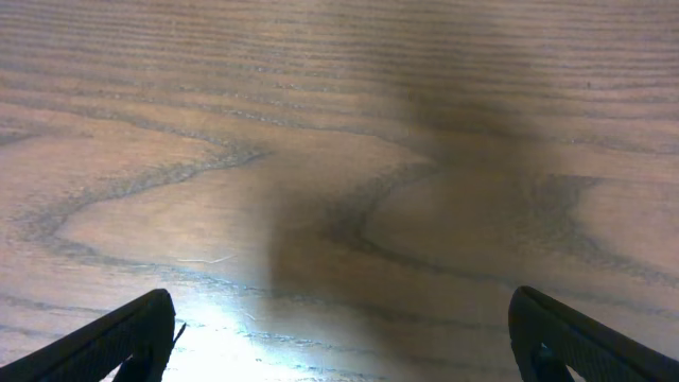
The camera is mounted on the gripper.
Question: distance from camera to the spot at <445, 208>? Tell me briefly.
Answer: It's 16.1 centimetres away.

Question: distance from camera to the spot at <580, 113>? Tell me briefly.
Answer: It's 17.0 centimetres away.

Question: distance from camera to the spot at <166, 163>? Tell me briefly.
Answer: It's 16.3 centimetres away.

